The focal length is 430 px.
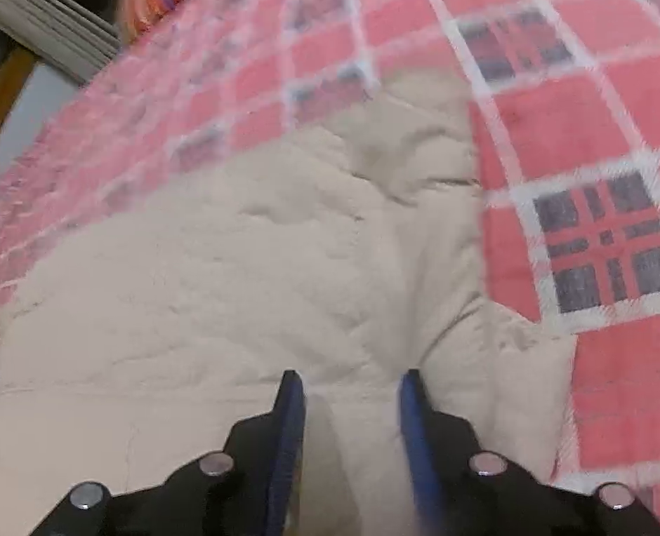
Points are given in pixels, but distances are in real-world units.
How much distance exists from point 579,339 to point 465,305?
0.037 m

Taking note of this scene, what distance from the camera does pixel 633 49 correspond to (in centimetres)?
12.4

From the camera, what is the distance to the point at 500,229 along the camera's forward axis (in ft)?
0.440

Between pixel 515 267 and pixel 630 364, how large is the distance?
0.156ft

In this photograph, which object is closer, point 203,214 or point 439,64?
point 439,64

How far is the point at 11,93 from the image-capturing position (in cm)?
139.7

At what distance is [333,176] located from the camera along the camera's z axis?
0.583ft

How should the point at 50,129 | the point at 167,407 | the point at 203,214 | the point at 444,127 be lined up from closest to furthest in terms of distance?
the point at 444,127, the point at 167,407, the point at 203,214, the point at 50,129

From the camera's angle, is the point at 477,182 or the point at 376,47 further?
the point at 376,47

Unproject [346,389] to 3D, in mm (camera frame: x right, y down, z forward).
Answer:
(5, 41, 144)

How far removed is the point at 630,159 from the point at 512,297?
6.4cm

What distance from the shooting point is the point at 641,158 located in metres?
0.113

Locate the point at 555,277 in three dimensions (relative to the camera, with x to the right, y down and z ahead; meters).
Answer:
(0.069, 0.003, 0.119)

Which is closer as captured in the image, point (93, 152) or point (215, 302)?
point (215, 302)

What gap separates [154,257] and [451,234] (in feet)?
0.551

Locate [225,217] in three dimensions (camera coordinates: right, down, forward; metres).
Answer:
(-0.051, -0.025, 0.207)

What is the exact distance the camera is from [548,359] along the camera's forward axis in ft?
0.367

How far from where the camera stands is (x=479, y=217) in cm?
13.7

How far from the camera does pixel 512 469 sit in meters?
0.072

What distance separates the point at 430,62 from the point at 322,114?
0.187ft

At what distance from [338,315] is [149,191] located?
0.177 m

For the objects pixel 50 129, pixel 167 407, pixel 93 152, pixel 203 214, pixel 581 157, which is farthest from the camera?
pixel 50 129

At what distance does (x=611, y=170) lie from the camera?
119 mm
